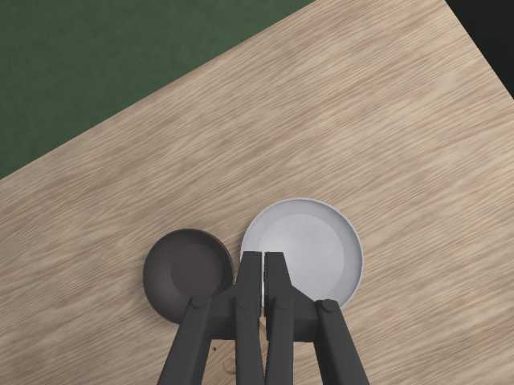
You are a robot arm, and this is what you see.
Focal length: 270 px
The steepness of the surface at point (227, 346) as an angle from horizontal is 0 degrees.
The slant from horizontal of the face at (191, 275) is 0 degrees.
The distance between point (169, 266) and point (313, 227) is 18 centimeters.
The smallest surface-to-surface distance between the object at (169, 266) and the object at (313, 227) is 1 centimeter.
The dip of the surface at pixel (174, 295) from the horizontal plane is 35 degrees.
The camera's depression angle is 81 degrees.
